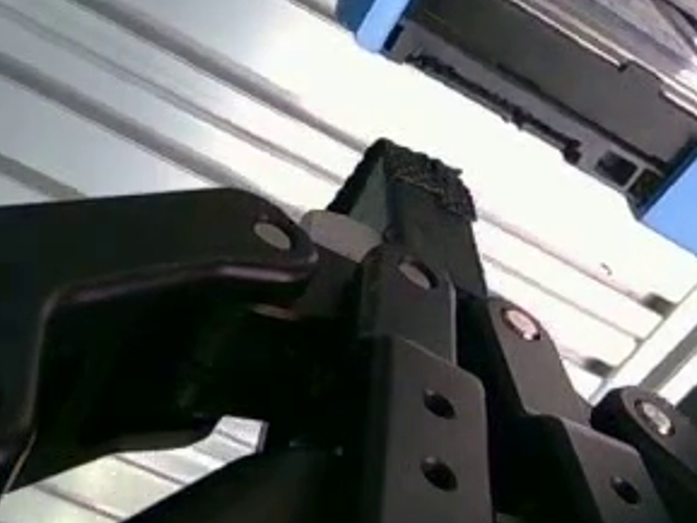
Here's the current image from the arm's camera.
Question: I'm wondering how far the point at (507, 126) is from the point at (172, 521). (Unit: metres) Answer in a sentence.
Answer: distance from the point at (172, 521) to the point at (507, 126) is roughly 0.303 m

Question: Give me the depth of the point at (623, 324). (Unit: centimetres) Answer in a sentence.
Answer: In this image, the depth of the point at (623, 324) is roughly 40.8 cm.

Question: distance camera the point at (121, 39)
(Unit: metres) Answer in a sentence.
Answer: From the lens, the point at (121, 39) is about 0.345 m away.

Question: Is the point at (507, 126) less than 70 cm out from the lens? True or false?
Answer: true

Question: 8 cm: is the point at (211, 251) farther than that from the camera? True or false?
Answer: true

